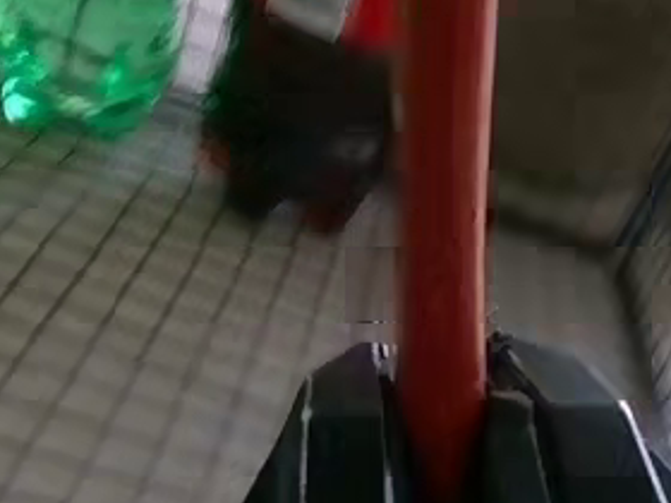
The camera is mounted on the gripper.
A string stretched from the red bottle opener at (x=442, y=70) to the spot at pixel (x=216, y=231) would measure 8.6 inches.
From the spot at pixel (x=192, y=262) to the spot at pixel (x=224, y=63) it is 2.3 inches.
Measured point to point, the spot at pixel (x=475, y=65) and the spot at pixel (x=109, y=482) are 5.7 inches apart.
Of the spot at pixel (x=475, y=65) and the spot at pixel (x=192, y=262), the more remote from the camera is the spot at pixel (x=192, y=262).
